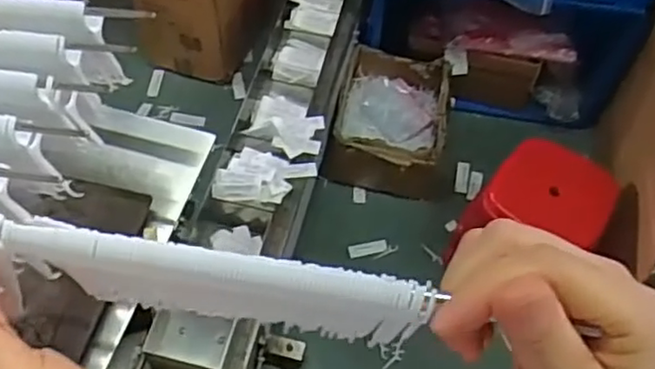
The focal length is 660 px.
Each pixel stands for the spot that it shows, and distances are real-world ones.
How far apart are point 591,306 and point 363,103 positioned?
4.897 ft

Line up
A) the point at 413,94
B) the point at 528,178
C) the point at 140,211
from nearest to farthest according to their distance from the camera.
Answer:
the point at 140,211, the point at 528,178, the point at 413,94

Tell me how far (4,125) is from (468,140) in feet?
4.94

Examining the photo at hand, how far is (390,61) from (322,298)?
1.46 metres

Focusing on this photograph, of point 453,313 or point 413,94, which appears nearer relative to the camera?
point 453,313

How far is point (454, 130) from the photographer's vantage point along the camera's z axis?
1734 mm

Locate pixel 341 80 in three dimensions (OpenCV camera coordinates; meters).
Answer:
(0.034, -0.246, 1.564)

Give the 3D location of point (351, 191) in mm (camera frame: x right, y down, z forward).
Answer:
(61, 19, 1684)

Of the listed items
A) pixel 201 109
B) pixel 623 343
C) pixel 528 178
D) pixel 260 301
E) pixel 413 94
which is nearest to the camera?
pixel 623 343

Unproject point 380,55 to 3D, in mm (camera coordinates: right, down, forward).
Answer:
(140, -338, 1734)

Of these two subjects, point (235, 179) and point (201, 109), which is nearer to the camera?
point (235, 179)

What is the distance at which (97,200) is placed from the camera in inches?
17.54

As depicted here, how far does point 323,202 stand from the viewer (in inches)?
68.02

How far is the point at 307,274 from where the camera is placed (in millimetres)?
328

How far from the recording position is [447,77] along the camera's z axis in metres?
1.68

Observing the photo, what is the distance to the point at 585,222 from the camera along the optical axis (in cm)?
138.2

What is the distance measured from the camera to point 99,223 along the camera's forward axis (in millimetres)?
436

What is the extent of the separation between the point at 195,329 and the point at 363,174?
65.6cm

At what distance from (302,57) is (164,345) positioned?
65.8cm

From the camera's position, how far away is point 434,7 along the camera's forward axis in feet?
5.55

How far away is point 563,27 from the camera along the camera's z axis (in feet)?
5.36

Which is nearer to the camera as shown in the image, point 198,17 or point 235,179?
point 235,179

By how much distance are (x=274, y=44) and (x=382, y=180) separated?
41.6 centimetres
